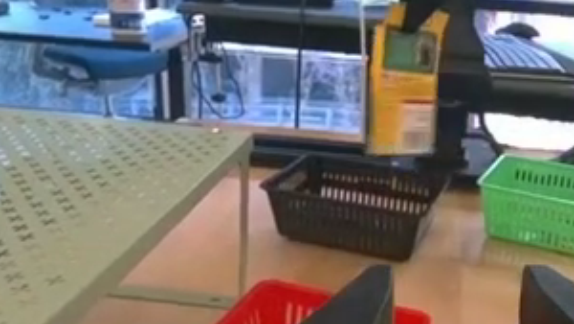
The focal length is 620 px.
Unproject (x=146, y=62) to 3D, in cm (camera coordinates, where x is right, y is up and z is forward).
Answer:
(-50.8, 36.9, 245.3)

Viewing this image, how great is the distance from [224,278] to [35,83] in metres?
2.804

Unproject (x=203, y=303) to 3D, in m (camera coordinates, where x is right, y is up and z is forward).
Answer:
(-0.061, -0.107, 0.482)

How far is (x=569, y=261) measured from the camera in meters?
0.542

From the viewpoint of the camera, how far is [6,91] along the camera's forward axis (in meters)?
3.123

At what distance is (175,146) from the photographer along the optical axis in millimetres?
403

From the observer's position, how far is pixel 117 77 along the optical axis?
99.56 inches

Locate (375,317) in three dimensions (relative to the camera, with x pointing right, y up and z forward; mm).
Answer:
(12, -21, 82)

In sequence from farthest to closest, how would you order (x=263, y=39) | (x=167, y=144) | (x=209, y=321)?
1. (x=263, y=39)
2. (x=209, y=321)
3. (x=167, y=144)

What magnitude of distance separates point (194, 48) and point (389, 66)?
2.646 feet

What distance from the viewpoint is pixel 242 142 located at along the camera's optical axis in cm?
41.7

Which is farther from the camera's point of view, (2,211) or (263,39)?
(263,39)

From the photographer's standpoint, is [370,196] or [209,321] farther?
[370,196]

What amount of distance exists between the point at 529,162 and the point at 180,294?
0.394 meters

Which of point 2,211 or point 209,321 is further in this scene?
point 209,321

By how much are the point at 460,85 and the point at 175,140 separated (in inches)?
14.52

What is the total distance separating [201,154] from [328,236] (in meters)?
0.209

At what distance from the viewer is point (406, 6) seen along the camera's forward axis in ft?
1.536

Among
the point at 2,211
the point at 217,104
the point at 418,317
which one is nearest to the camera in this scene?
the point at 2,211

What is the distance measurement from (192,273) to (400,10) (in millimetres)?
271

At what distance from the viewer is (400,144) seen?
0.493 m

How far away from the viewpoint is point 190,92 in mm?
2419

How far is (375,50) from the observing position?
47.4 centimetres
